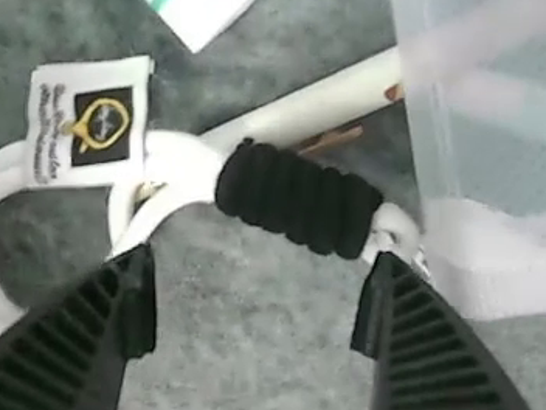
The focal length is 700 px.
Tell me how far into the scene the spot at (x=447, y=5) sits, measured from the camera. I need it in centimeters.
15.1 centimeters
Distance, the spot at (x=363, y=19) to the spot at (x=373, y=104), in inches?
0.8 inches
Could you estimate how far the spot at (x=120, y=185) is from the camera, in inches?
6.2 inches
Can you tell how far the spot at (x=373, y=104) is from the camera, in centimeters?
15.2 centimeters
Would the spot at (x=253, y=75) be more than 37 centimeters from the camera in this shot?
No
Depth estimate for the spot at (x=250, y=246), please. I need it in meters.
0.168 meters
